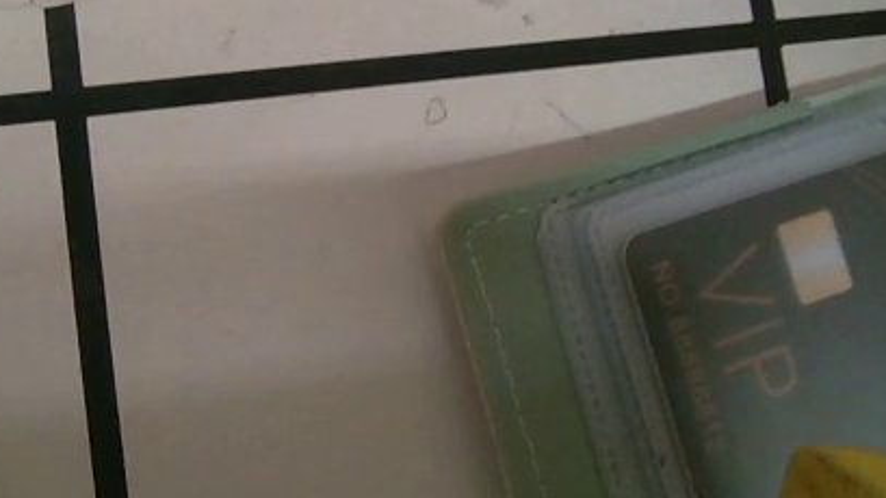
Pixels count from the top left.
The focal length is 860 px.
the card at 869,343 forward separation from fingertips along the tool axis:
2.3 cm
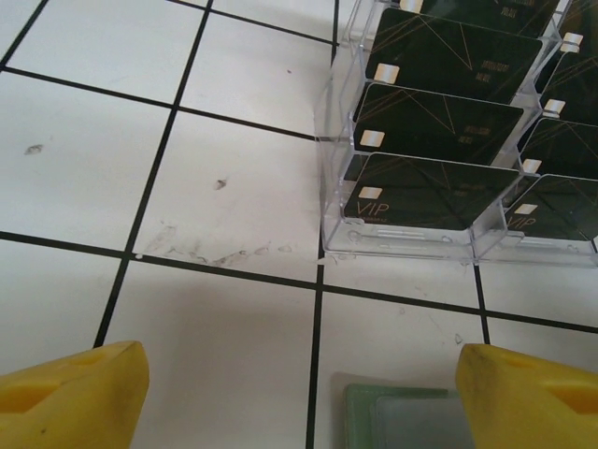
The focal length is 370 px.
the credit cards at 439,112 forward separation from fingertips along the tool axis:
11.9 cm
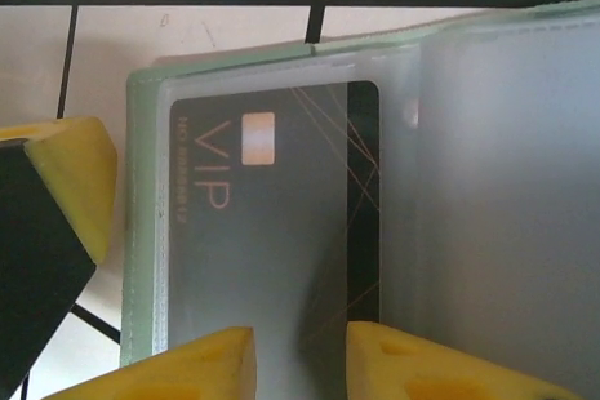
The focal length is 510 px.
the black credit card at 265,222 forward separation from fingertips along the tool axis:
2.9 cm
